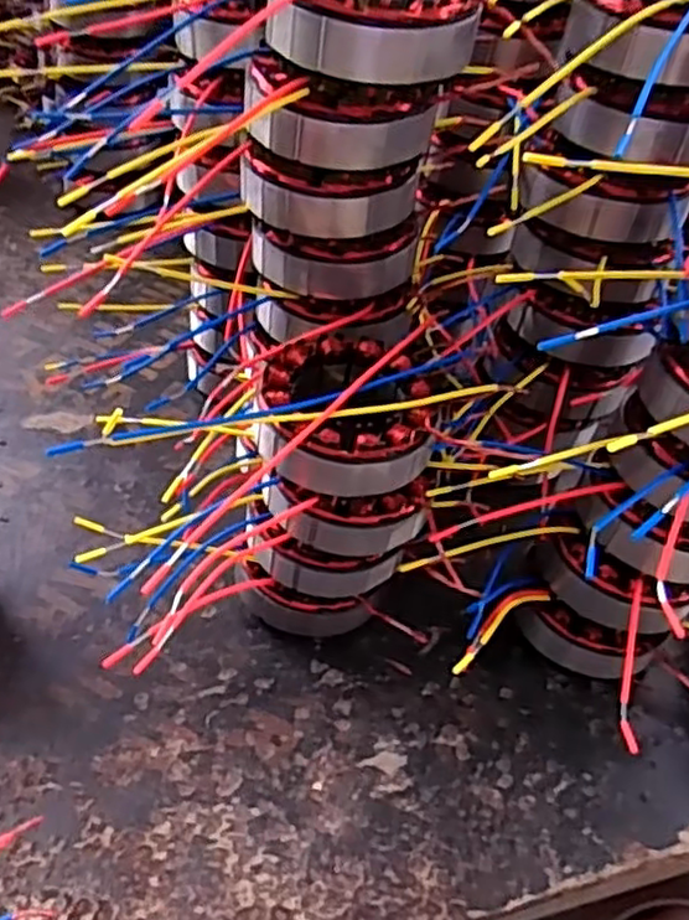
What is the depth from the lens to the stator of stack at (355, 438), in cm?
38.9
